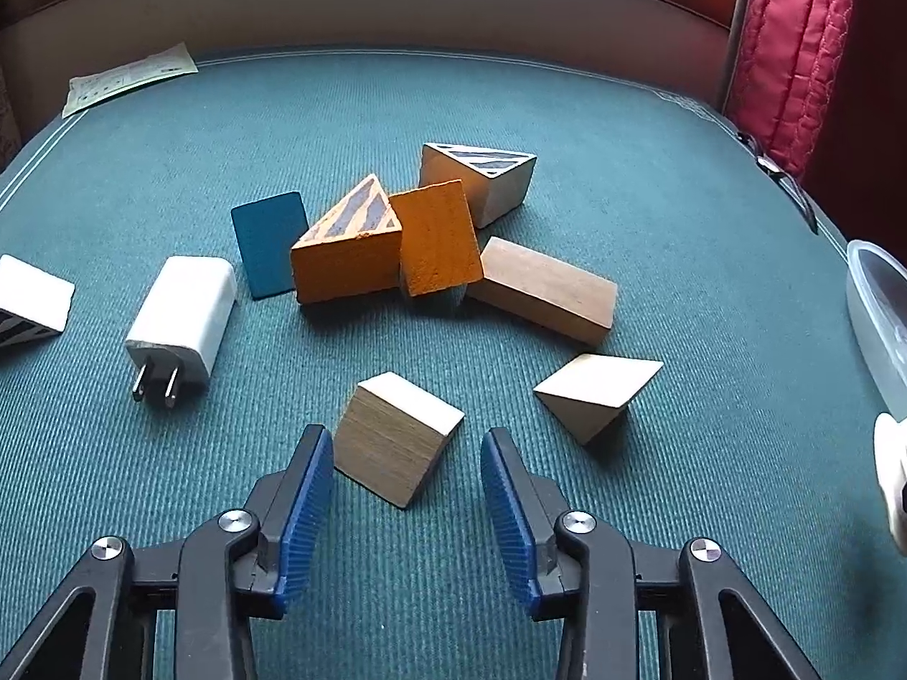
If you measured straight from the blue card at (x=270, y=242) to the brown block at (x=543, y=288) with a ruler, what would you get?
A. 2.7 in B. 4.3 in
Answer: B.
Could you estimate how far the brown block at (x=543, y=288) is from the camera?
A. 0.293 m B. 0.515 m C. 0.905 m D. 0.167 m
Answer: D.
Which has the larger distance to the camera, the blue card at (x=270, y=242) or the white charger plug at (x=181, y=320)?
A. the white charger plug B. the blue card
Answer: B.
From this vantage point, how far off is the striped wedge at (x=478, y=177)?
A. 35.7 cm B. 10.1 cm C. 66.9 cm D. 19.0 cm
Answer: D.
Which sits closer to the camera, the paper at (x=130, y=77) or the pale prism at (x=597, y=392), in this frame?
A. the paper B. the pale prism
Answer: B.
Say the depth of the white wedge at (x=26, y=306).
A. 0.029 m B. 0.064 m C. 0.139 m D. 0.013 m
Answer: C.
